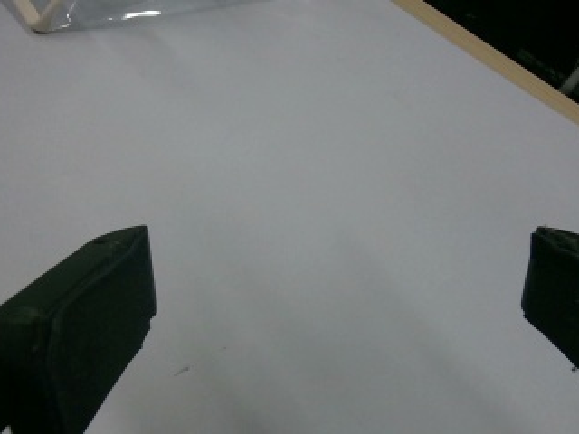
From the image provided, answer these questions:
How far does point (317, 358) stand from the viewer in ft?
0.580

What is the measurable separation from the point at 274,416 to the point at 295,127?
0.179m

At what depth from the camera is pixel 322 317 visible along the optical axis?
0.620ft

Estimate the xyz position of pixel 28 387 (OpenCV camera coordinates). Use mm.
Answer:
(-38, 25, 58)

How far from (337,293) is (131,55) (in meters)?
0.223

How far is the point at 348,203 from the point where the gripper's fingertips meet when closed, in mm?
126

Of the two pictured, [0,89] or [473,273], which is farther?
[0,89]

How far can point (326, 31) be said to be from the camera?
1.169ft

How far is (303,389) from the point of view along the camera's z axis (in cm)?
16.8

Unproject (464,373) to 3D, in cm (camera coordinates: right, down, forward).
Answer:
(8.3, 7.5, 18.4)

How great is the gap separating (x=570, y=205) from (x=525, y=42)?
140.5cm

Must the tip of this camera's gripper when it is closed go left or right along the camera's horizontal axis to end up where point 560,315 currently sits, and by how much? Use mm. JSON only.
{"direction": "right", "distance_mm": 43}

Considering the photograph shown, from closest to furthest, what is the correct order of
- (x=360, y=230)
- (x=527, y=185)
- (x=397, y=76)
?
(x=360, y=230)
(x=527, y=185)
(x=397, y=76)

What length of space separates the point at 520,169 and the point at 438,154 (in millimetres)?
65

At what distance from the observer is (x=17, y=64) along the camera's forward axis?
257mm

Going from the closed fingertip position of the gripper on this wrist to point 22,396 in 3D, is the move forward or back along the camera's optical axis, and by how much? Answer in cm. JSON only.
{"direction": "back", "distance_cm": 5.3}

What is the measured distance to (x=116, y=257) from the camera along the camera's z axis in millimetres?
76

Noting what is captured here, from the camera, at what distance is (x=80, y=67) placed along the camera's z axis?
266mm

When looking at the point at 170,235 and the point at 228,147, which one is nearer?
the point at 170,235

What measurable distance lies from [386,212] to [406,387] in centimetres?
10.1

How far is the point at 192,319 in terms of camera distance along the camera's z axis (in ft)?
0.585

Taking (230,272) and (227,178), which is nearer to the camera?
(230,272)

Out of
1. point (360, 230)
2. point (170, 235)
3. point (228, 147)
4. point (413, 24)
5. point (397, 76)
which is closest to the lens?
point (170, 235)

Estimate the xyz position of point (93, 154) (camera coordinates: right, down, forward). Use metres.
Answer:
(-0.110, -0.035, 0.224)

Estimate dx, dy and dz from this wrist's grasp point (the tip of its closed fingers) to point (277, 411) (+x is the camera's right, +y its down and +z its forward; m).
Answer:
(-0.018, 0.073, 0.049)

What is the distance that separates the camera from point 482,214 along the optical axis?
250 millimetres

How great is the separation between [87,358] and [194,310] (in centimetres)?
11.6
